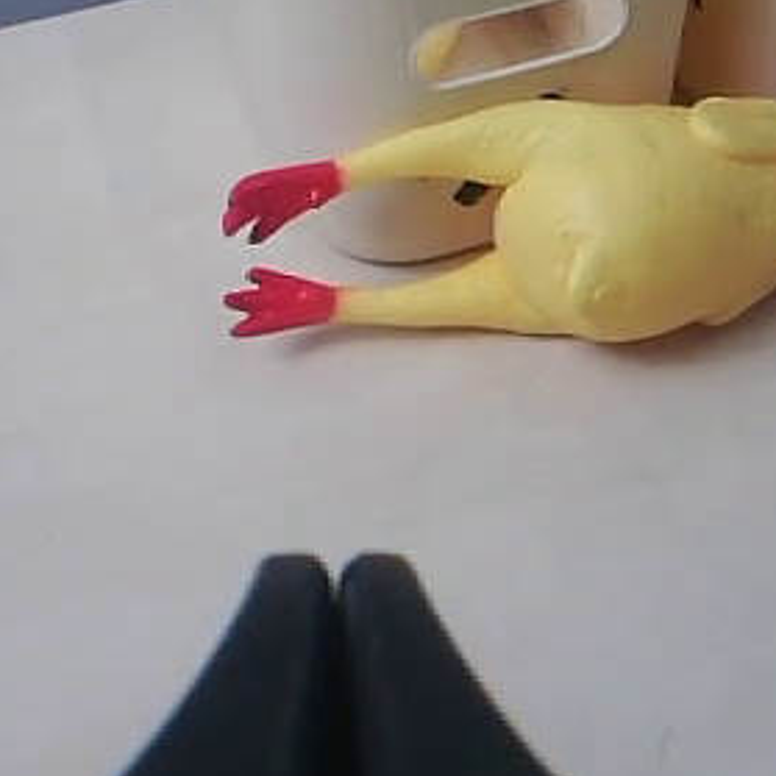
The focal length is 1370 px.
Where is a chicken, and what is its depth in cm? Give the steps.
Position in the image: (646, 221)
Endpoints: (696, 107), (700, 324)
Size in the image = √((700 - 696)² + (324 - 107)²) = 217 px
Physical size ≈ 7.6 cm
Distance = focal length × physical size / size in the image = 1370 × 7.6 / 217 = 48.0 cm
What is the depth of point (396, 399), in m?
0.503
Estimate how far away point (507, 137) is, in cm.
48.1
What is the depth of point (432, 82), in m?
0.481
